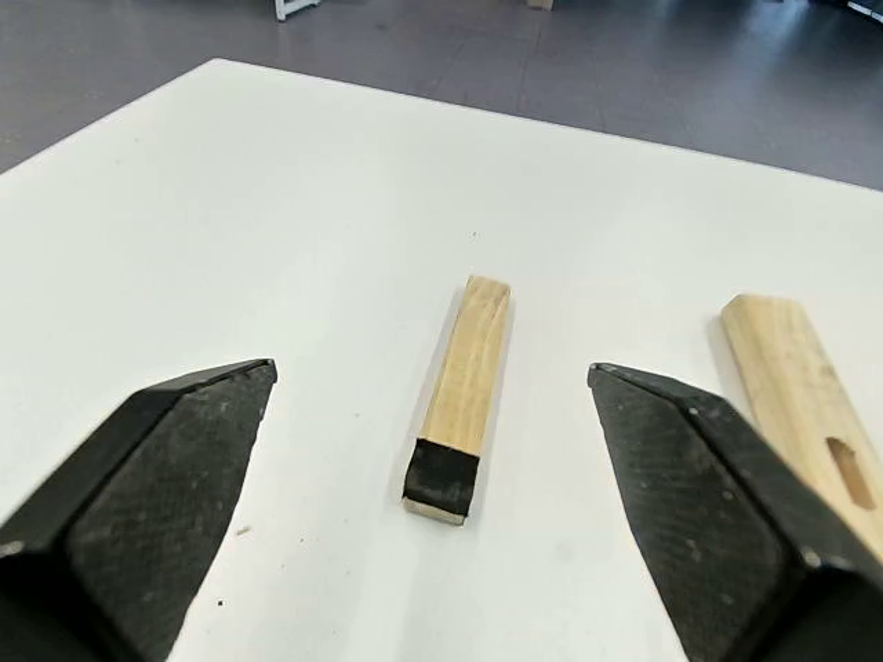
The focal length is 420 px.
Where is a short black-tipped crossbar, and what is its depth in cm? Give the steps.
Location: (461, 395)
Edge pixels: (432, 391), (492, 406)
Size in the image = sqrt((492 - 432)^2 + (406 - 391)^2) = 62 px
Physical size: about 2.5 cm
Depth = focal length * physical size / size in the image = 420 * 2.5 / 62 = 16.9 cm
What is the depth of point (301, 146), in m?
0.31
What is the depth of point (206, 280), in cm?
21.4
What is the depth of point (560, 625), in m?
0.13
